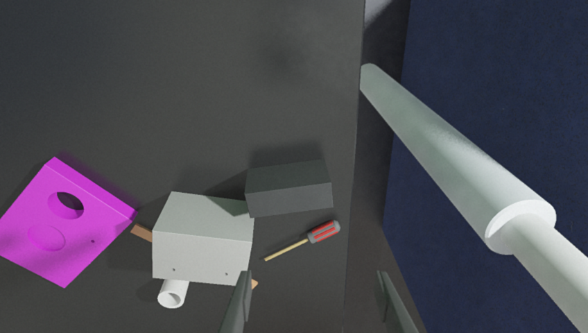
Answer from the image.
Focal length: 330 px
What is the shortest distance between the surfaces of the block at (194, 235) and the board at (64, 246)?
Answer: 0.039 meters
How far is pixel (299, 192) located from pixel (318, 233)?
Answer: 0.102 meters
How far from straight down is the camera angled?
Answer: 29°
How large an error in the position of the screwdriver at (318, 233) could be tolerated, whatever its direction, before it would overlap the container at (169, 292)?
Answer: 0.109 meters
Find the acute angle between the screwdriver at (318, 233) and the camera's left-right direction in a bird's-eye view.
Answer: 30°
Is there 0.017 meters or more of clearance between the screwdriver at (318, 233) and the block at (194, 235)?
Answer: Yes
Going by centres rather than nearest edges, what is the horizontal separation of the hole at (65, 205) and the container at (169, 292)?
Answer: 0.168 meters
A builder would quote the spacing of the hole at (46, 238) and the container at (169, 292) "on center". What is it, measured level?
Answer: 0.163 meters
